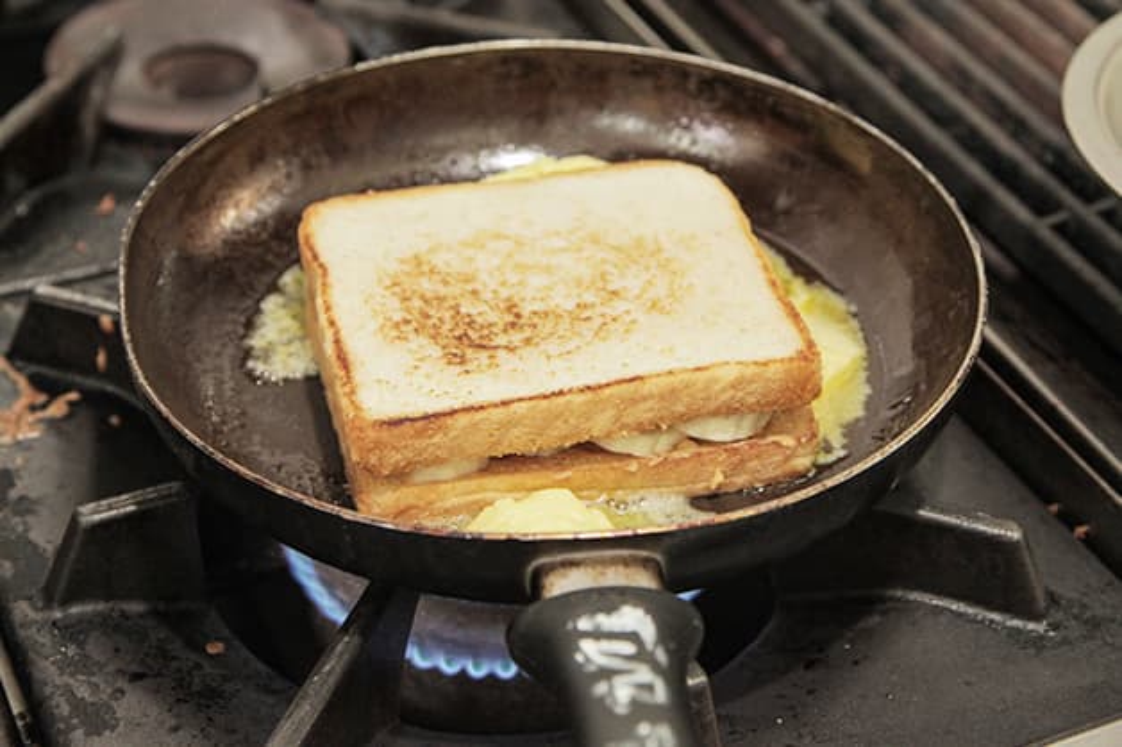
Distance (the pan rim near (619, 533), the sandwich near (556, 340)): 9 cm.
depth order the sandwich near (556, 340) vs the pan rim - farther: The sandwich.
farther target (the spot at (365, 45), the spot at (804, 585)): The spot at (365, 45).
3D distance between the spot at (36, 463) and the spot at (365, 45): 23 cm.
the spot at (778, 376) depth (from camera): 54 cm.
